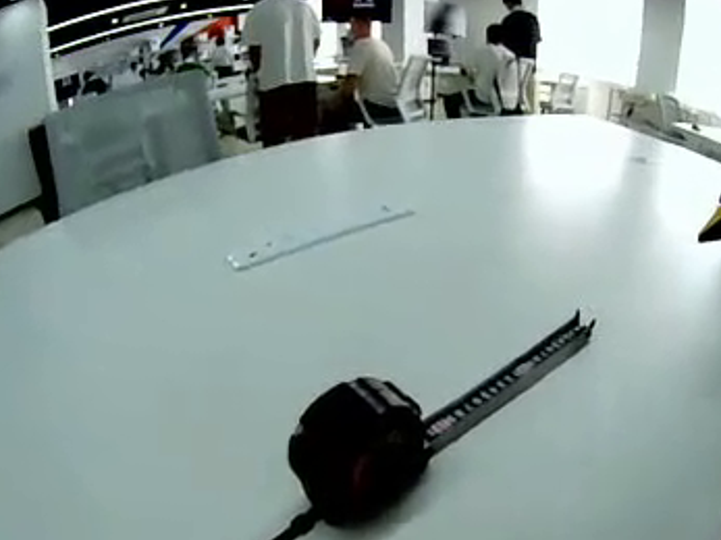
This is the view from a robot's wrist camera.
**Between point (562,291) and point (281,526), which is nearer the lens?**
point (281,526)

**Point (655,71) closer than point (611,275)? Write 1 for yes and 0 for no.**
0

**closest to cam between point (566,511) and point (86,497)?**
point (566,511)

